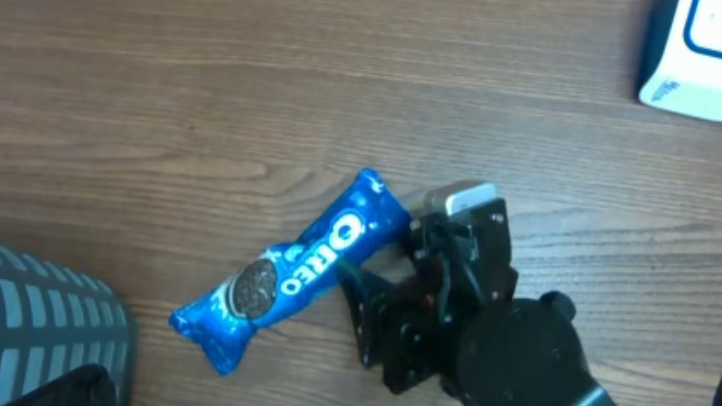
point (696, 368) z distance from camera (inches):
17
depth of point (183, 271) (inches):
18
point (603, 285) distance from viewpoint (inches):
17
point (528, 360)/point (231, 101) farther from lens:
point (231, 101)
